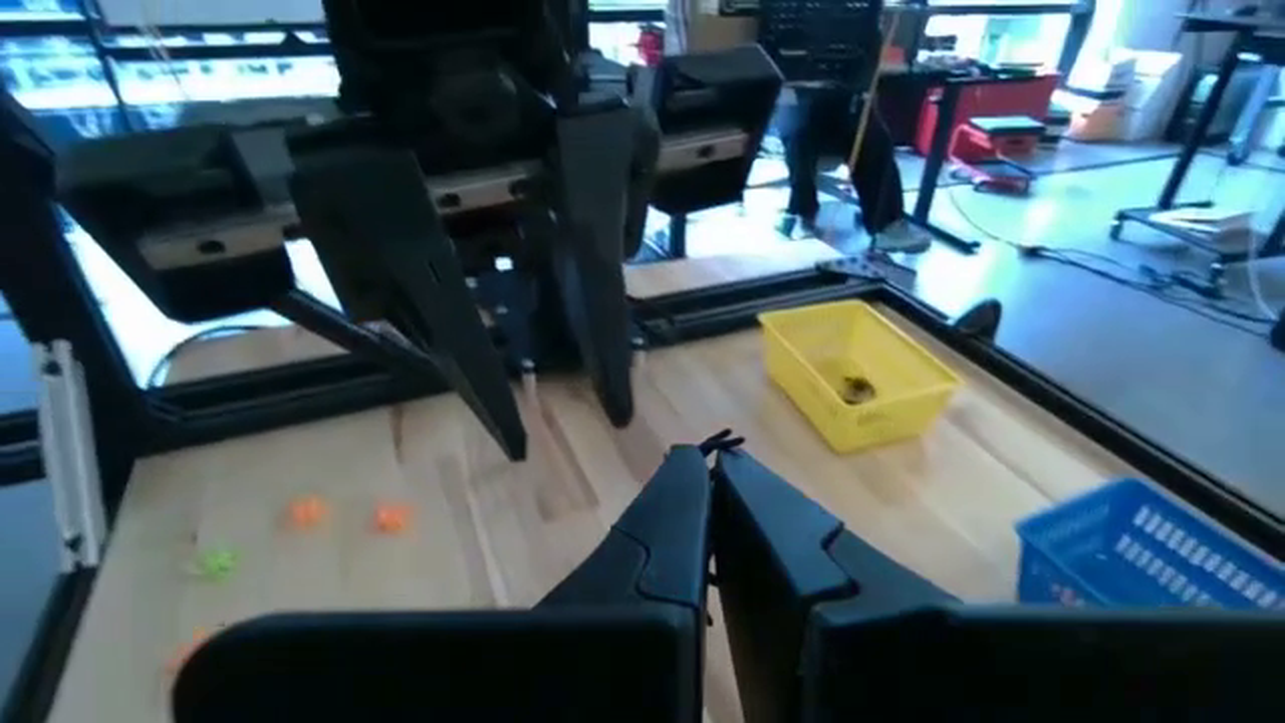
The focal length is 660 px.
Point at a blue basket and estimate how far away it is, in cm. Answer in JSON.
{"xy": [1121, 551], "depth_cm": 43.0}
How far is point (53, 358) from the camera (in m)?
0.44
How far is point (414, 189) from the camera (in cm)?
15.7
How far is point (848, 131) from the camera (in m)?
2.48
